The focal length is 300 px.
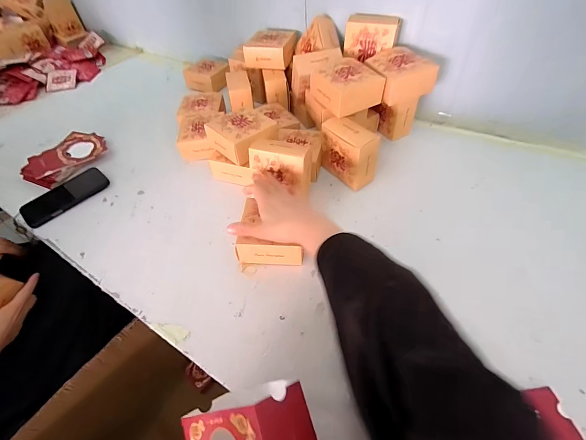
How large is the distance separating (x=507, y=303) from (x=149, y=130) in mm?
856

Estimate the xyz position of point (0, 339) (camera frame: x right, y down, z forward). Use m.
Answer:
(-0.500, 0.204, 0.521)

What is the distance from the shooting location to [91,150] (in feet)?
2.33

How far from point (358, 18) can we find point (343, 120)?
0.788 feet

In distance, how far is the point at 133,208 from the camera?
60.1 centimetres

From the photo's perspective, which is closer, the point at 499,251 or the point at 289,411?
the point at 289,411

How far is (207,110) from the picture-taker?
0.73m

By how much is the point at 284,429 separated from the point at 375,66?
616 millimetres

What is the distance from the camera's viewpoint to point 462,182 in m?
0.57

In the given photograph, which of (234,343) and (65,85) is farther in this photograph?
(65,85)

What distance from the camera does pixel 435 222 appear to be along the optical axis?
0.52 m

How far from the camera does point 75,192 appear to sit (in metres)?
0.63

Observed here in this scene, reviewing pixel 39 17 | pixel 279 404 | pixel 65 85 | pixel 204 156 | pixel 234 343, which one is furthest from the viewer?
pixel 39 17

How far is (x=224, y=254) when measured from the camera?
51.4 centimetres

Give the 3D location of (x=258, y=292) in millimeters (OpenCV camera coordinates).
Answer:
(-53, 111, 465)

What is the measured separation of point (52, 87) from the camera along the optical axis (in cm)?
99.2

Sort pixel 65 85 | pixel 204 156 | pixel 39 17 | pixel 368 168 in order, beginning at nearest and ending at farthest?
pixel 368 168 < pixel 204 156 < pixel 65 85 < pixel 39 17

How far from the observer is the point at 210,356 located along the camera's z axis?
405 mm

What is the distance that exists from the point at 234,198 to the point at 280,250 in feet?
0.60

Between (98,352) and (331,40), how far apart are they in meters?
0.89

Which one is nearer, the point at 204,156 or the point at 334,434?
the point at 334,434

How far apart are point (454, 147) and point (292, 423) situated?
0.62 m

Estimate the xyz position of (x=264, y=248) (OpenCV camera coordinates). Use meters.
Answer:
(-0.043, 0.043, 0.468)
